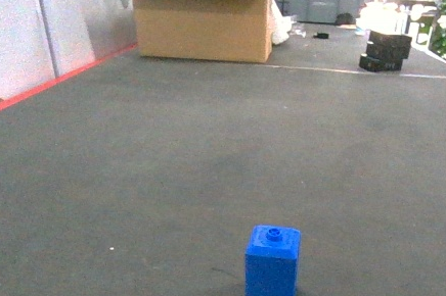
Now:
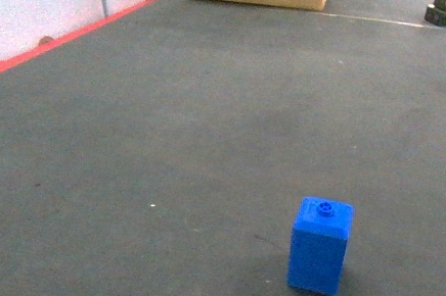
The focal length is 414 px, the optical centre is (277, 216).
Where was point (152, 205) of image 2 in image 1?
[111, 248]
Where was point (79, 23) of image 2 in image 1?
[29, 84]
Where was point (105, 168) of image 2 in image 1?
[62, 218]
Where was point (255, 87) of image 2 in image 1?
[205, 134]
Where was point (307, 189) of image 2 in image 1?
[260, 222]
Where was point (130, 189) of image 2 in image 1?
[88, 235]
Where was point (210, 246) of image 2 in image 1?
[169, 281]
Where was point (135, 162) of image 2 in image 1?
[92, 210]
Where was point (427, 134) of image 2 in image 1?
[367, 166]
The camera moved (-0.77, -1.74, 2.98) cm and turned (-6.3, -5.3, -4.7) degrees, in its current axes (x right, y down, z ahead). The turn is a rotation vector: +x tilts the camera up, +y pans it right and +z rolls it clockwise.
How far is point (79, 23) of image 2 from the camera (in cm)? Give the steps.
Match in image 1: (29, 84)
Lens distortion: small
Corrected for the turn = (29, 84) rotated by (6.3, 5.3, 4.7) degrees = (82, 21)
Parallax in x = 82 − 79 = 3 px, too small to triangulate
Depth by eye ≈ 103.0 cm
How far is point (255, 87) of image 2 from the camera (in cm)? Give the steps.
Match in image 1: (205, 134)
Lens distortion: small
Corrected for the turn = (205, 134) rotated by (6.3, 5.3, 4.7) degrees = (251, 82)
Parallax in y = 82 − 87 = -5 px, too small to triangulate
Depth by eye ≈ 76.4 cm
